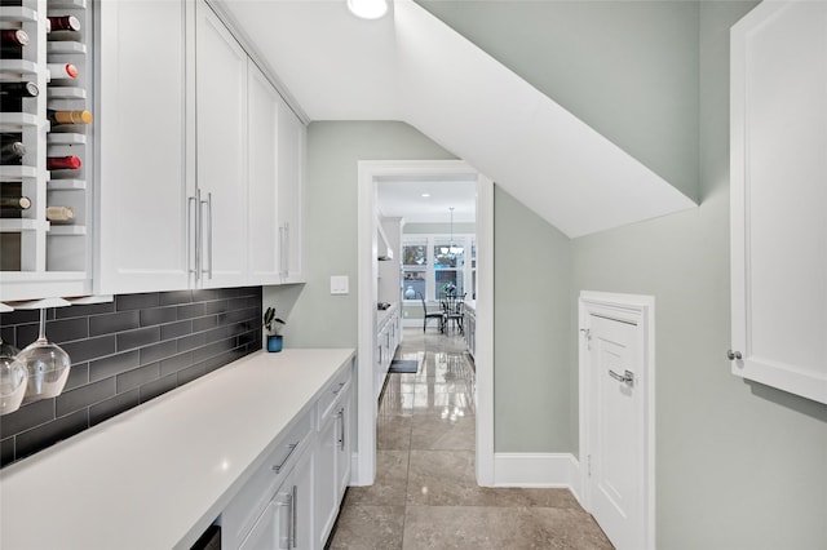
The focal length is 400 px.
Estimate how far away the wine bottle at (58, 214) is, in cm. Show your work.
Opposite edges: (46, 215), (74, 215)
True span ≈ 6.3 cm
Span in pixels = 74 - 46 = 28 px
Distance = focal length * true span / span in pixels = 400 * 6.3 / 28 = 90.0 cm
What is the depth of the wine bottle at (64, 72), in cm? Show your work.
Opposite edges: (47, 72), (78, 71)
True span ≈ 6.8 cm
Span in pixels = sqrt((78 - 47)^2 + (72 - 71)^2) = 31 px
Distance = focal length * true span / span in pixels = 400 * 6.8 / 31 = 87.7 cm
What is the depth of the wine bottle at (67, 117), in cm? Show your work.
Opposite edges: (47, 117), (92, 117)
True span ≈ 9.8 cm
Span in pixels = 92 - 47 = 45 px
Distance = focal length * true span / span in pixels = 400 * 9.8 / 45 = 87.1 cm
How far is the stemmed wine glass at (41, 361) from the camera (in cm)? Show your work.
Opposite edges: (40, 308), (50, 398)
True span ≈ 21.3 cm
Span in pixels = sqrt((50 - 40)^2 + (398 - 308)^2) = 91 px
Distance = focal length * true span / span in pixels = 400 * 21.3 / 91 = 93.6 cm
